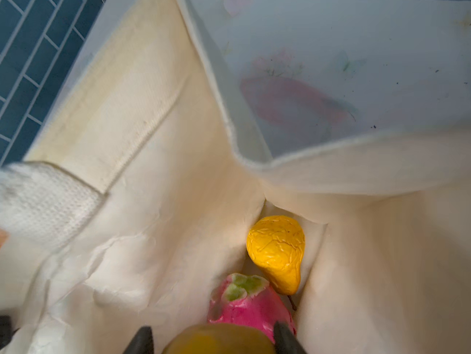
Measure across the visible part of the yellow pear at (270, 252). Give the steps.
True span ≈ 5.9 cm
Opposite edges: (246, 249), (303, 258)
Span in the image = sqrt((303 - 246)^2 + (258 - 249)^2) = 58 px
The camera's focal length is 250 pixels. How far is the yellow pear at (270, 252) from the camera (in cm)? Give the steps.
Distance = focal length * true span / span in the image = 250 * 5.9 / 58 = 25.4 cm
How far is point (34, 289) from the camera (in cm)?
12.8
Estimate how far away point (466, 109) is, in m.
0.308
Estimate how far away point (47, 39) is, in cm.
52.3
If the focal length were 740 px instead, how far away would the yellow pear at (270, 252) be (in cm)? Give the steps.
Distance = focal length * true span / span in the image = 740 * 5.9 / 58 = 75.3 cm
